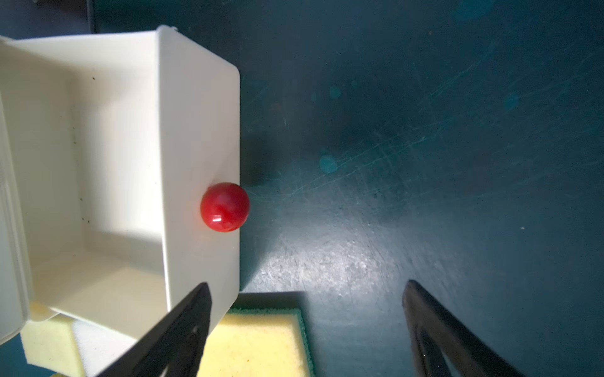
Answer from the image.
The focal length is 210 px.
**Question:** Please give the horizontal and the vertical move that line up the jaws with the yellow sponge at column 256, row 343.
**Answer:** left 3.7 centimeters, down 9.6 centimeters

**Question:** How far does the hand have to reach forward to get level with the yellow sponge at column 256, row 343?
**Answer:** ~3.3 centimeters

